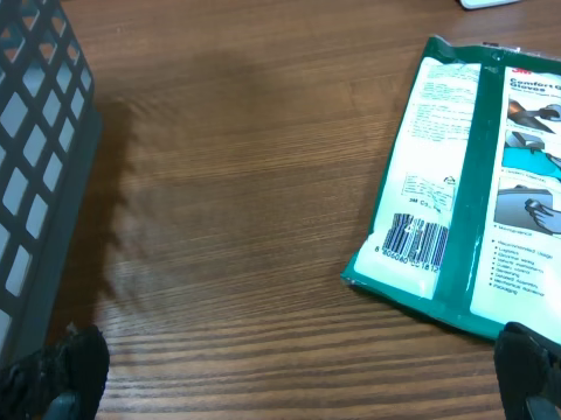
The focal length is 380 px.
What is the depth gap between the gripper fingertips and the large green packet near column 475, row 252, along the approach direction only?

4.8 in

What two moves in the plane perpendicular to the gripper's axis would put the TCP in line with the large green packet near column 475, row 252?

Right 4.0 in and down 2.0 in

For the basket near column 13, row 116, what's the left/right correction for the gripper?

Left 6.4 in

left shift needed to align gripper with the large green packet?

No

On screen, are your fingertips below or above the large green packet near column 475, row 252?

Below

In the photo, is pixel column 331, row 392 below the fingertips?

Yes

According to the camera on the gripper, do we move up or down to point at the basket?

Up

